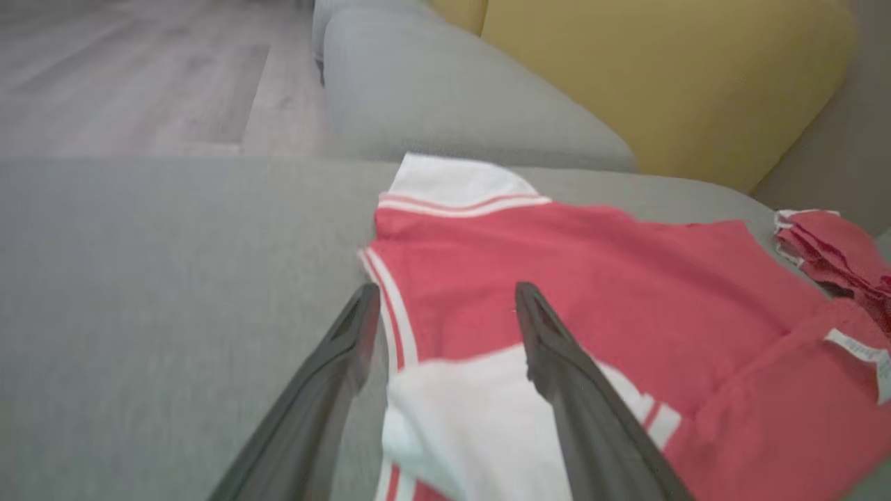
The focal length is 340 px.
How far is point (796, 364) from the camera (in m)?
0.21
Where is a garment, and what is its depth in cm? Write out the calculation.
Location: (676, 301)
Opposite edges: (377, 232), (757, 361)
Size in pixels = sqrt((757 - 377)**2 + (361 - 232)**2) = 401 px
Actual size ~ 26.3 cm
Depth = focal length * actual size / size in pixels = 340 * 26.3 / 401 = 22.3 cm
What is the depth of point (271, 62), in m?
1.59
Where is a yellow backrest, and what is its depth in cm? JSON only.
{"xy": [706, 75], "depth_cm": 59.0}
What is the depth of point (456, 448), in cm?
13.0
